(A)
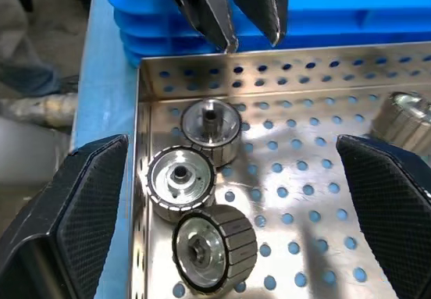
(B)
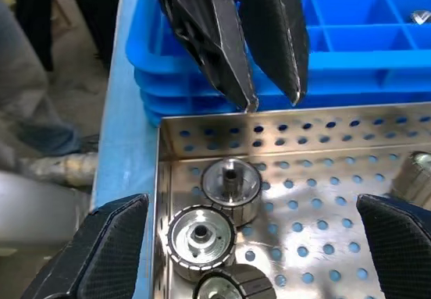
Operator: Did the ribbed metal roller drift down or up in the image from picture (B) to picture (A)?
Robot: Up.
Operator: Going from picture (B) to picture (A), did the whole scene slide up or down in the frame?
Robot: Up.
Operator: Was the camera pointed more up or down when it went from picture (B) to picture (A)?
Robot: Down.
